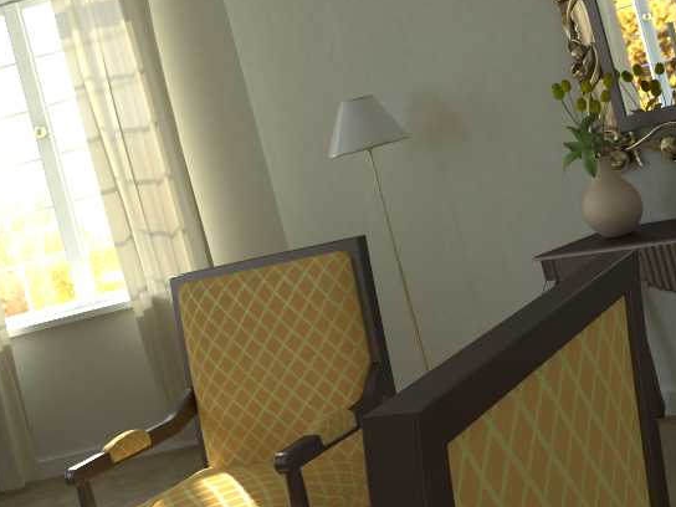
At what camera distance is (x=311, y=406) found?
9.65 ft

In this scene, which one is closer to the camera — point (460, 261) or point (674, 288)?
point (674, 288)

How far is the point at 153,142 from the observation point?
5.80 metres

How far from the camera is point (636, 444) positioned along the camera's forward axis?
136 centimetres

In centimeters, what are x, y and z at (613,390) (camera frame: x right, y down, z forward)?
(31, 15, 129)

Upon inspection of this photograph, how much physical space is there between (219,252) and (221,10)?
4.34 ft

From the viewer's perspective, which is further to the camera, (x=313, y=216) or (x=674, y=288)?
(x=313, y=216)

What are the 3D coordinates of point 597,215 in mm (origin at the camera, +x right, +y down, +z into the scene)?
(934, -141, 4120)

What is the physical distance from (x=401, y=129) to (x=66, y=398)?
257cm

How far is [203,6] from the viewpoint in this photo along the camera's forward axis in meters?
5.91

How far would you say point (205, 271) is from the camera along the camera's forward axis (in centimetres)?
315

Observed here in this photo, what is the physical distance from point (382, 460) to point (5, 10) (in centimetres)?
594

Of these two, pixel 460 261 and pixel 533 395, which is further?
pixel 460 261

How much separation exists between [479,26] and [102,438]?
122 inches

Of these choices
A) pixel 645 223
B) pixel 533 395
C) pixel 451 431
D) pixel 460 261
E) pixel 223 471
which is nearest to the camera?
pixel 451 431

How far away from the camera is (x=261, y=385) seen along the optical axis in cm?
302

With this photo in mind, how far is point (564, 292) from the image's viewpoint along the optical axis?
1.19 meters

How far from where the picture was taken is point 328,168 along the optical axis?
222 inches

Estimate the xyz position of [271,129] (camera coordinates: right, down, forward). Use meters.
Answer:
(-0.36, -0.66, 5.87)

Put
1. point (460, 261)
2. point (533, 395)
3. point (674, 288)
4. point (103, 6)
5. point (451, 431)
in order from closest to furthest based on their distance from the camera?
1. point (451, 431)
2. point (533, 395)
3. point (674, 288)
4. point (460, 261)
5. point (103, 6)

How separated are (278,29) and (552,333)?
473 centimetres

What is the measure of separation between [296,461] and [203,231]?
11.6 ft

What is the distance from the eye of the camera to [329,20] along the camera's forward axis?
537cm
